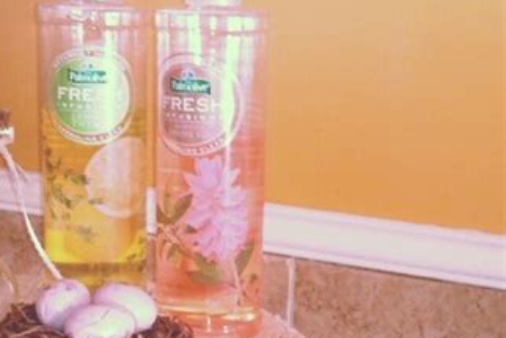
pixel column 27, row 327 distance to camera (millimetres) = 1024
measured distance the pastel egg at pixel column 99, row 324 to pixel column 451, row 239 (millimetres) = 236
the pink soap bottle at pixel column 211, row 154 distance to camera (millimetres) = 1070
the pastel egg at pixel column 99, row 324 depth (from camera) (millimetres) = 989
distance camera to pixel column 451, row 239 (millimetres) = 1078
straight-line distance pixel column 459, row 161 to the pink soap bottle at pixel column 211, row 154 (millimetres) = 150
